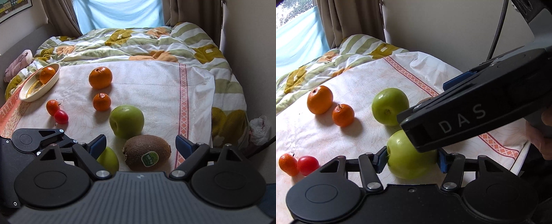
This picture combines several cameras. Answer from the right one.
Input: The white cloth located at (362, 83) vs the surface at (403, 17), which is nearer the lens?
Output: white cloth located at (362, 83)
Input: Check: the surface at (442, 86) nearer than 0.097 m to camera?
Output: nope
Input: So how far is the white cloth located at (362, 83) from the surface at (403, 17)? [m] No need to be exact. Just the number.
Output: 0.96
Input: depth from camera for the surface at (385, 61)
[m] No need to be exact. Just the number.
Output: 0.31
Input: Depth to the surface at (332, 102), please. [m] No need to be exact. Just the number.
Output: 0.22
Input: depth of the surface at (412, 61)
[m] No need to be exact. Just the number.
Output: 0.30
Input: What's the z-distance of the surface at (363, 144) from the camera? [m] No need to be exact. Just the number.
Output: 0.17
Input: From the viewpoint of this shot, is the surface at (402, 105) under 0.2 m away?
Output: yep
